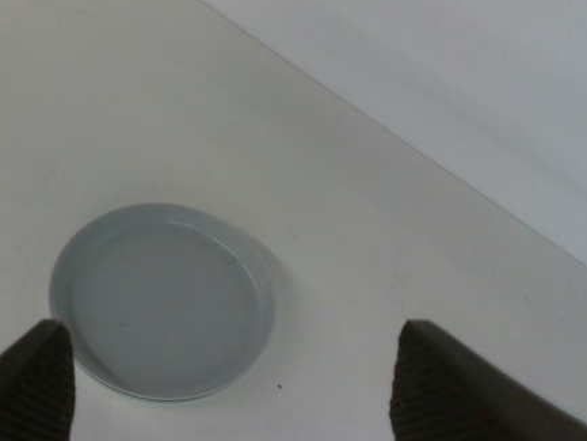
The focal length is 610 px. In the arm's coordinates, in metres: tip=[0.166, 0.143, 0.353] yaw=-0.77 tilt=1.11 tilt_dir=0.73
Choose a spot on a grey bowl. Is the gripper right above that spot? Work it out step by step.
Grey bowl: at (162, 299)
Spot straight below the gripper: below the picture
Gap right in the picture ≈ 0.000 m
Gap up in the picture ≈ 0.235 m
Picture right, in the arm's axes = (cos(yaw), sin(yaw)) = (cos(-0.77), sin(-0.77)) = (0.718, -0.696)
Picture up, in the arm's axes = (-sin(yaw), cos(yaw)) = (0.696, 0.718)
Move = gap right * picture right + gap up * picture up = 0.000 * (0.718, -0.696) + 0.235 * (0.696, 0.718) = (0.164, 0.169) m
New position = tip + move = (0.166, 0.143) + (0.164, 0.169) = (0.330, 0.312) m
Length of the move = sqrt(0.164^2 + 0.169^2) = 0.235 m
Lined up (within 0.02 m)? 0.235 >= 0.02, so no
